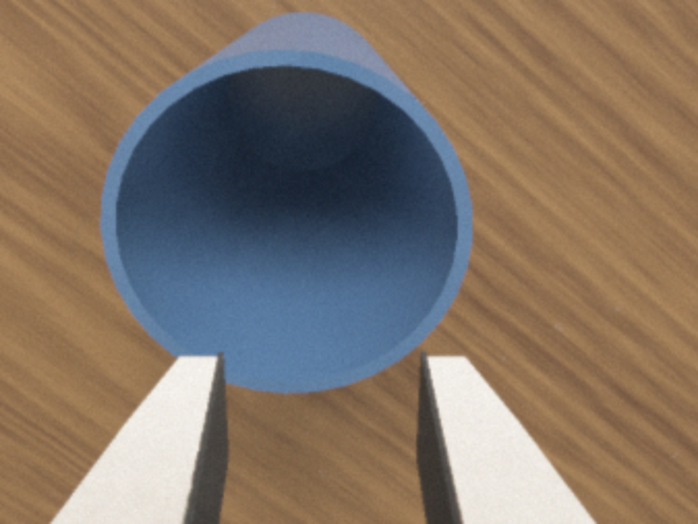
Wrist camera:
What's the depth of the cup at 288,212 in this frame (centimeters)? Digits only.

26.2

I want to know how far the spot at pixel 340,88 is from the camera. Report lengths in centimeters. Digits only.

27.5

What's the distance from my viewpoint to the spot at pixel 146,13 (centimeters)? Digits only.

26.9

Where along the depth axis is the spot at pixel 496,119, counting from the camera (centimeters)? Digits only.

28.5

is the spot at pixel 634,400 more distant from the lens than the spot at pixel 315,210
Return a boolean.

True

what is distance of the spot at pixel 500,30 to the camera
Report lengths in centimeters. Digits only.

27.3

